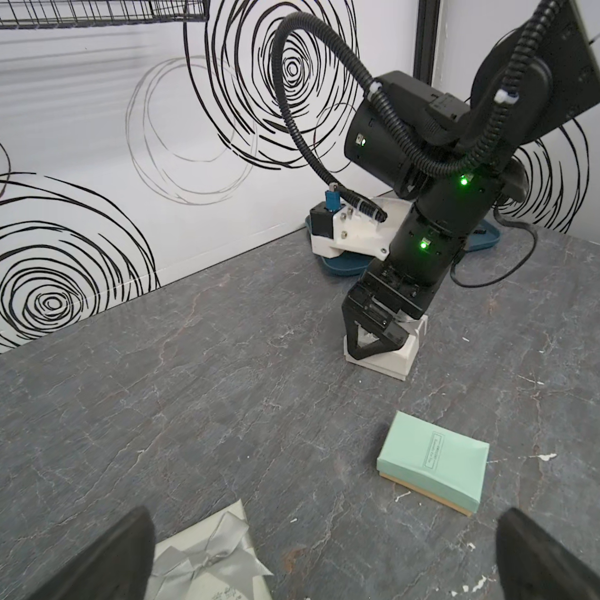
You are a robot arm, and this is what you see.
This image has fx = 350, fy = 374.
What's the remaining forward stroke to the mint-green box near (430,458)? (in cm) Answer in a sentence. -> The axial distance from the jaws to the mint-green box near (430,458) is 14.7 cm.
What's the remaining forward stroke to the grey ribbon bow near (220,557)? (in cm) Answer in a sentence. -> The axial distance from the jaws to the grey ribbon bow near (220,557) is 7.8 cm.
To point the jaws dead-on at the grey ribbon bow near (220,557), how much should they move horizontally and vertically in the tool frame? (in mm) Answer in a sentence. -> To center the grey ribbon bow near (220,557) on the tool axis, the gripper moves 70 mm left and 147 mm down.
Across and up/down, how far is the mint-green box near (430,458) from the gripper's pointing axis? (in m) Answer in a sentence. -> To line the gripper up with the mint-green box near (430,458) in its own frame, it should move 0.084 m right and 0.139 m down.
